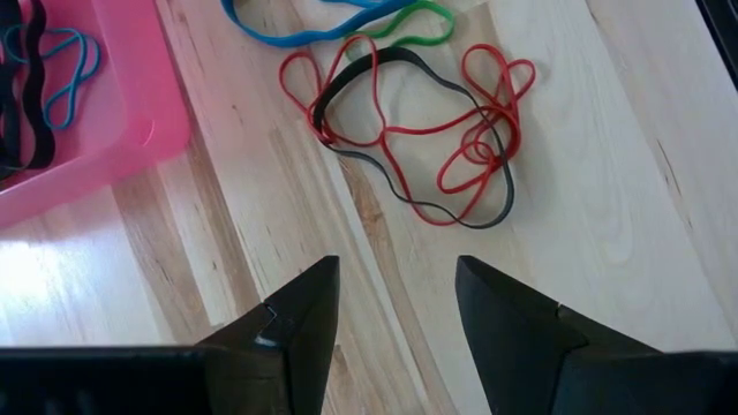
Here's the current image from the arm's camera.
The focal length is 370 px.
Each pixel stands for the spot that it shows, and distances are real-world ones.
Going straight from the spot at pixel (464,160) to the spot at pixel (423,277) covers 3 inches.
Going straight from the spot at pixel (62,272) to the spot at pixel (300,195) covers 8 inches.
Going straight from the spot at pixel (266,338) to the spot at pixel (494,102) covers 8 inches.
